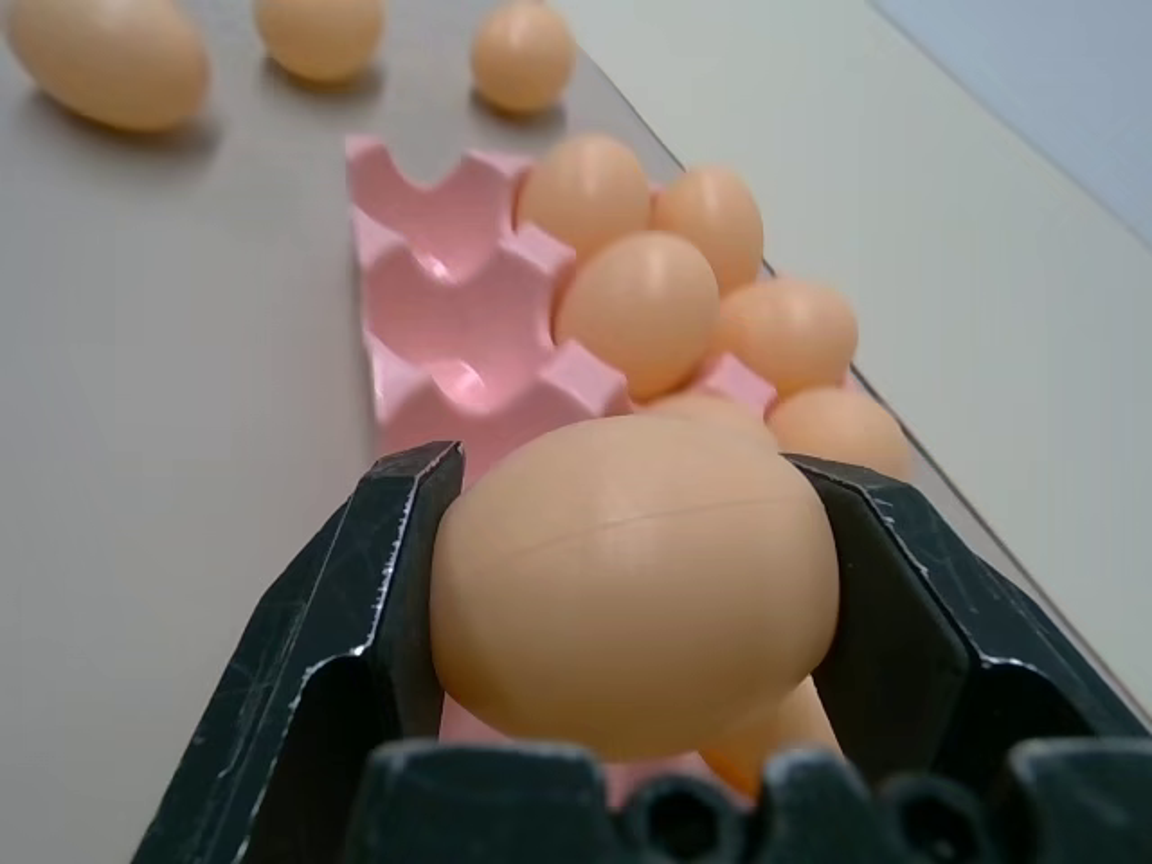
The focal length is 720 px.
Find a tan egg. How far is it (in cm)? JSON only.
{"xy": [638, 580], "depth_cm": 7.1}
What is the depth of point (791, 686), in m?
0.078
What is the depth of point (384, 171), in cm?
20.4
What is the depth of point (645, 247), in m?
0.185
